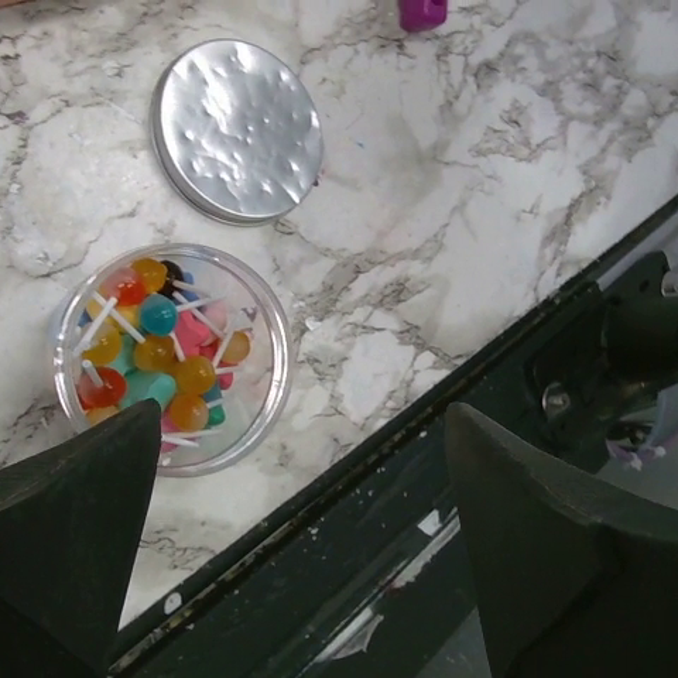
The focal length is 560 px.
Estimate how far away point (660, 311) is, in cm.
37.7
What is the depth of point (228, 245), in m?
0.264
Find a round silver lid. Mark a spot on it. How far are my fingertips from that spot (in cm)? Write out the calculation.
Where the fingertips would meet: at (301, 416), depth ~ 14.9 cm
Round silver lid: at (235, 119), depth ~ 25.5 cm
Ahead = object depth - fingertip depth = 25.5 - 14.9 = 10.6 cm
Right of the fingertips ~ -3.6 cm
Down from the fingertips ~ -12.4 cm
Distance = sqrt(ahead**2 + right**2 + down**2) = sqrt(10.6**2 + (-3.6)**2 + (-12.4)**2) = 16.7 cm
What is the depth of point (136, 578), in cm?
24.1
